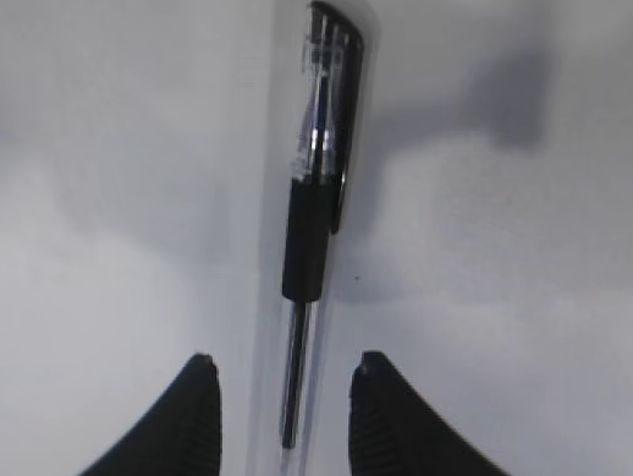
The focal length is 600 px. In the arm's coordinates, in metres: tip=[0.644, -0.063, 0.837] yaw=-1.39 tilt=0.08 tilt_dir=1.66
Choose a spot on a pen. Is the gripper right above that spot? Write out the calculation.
Pen: pixel (332, 40)
Going straight down, the gripper lands at: (289, 300)
Offset right in the image ≈ 0.009 m
Offset up in the image ≈ 0.059 m
Image right, in the arm's axes = (cos(yaw), sin(yaw)) = (cos(-1.39), sin(-1.39)) = (0.180, -0.984)
Image up, in the arm's axes = (-sin(yaw), cos(yaw)) = (0.984, 0.180)
Move = offset right × image right + offset up × image up = 0.009 × (0.180, -0.984) + 0.059 × (0.984, 0.180) = (0.060, 0.002) m
Goal = tip + move = (0.644, -0.063) + (0.060, 0.002) = (0.704, -0.061) m
Length of the move = √(0.060² + 0.002²) = 0.060 m
Lined up (within 0.02 m)? 0.060 ≥ 0.02, so no
